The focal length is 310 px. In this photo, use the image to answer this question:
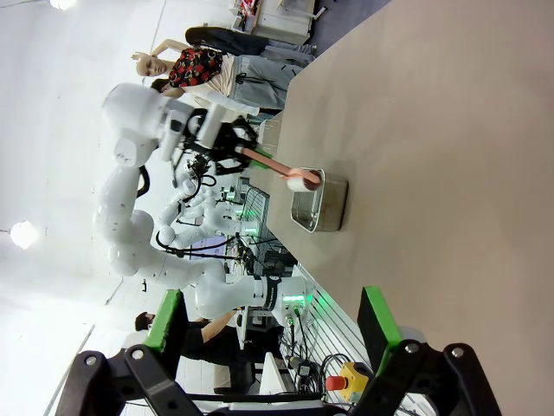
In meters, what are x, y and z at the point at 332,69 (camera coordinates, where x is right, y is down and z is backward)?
(0.142, -0.370, -0.748)

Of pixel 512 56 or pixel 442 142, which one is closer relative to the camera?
pixel 512 56

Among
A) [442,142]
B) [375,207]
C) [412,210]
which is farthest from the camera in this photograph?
[375,207]

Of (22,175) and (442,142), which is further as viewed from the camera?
(22,175)

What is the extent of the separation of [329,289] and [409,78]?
424mm

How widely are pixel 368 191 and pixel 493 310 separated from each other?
1.034 feet

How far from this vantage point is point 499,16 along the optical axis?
0.243 metres

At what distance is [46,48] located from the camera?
341.9 cm

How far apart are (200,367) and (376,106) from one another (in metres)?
3.597

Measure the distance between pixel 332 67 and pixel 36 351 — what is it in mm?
3784

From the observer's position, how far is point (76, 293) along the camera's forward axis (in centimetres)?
402.2

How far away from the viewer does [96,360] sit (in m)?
0.082

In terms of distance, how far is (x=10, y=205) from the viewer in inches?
146.45

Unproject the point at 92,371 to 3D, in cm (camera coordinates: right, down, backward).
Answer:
(-5.7, 4.9, -7.7)

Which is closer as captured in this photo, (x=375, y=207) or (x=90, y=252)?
(x=375, y=207)

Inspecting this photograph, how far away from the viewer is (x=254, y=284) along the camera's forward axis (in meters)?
1.068

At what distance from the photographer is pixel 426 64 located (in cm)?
38.9

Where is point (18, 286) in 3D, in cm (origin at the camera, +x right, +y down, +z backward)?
(-404.5, 114.2, -360.5)

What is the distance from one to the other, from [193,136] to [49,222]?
4847 millimetres

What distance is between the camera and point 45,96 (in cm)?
359.9

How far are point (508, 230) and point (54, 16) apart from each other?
576.7 cm

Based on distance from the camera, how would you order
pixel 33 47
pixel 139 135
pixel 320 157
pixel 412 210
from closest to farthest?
pixel 412 210 < pixel 139 135 < pixel 320 157 < pixel 33 47

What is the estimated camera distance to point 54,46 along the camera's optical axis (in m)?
3.455
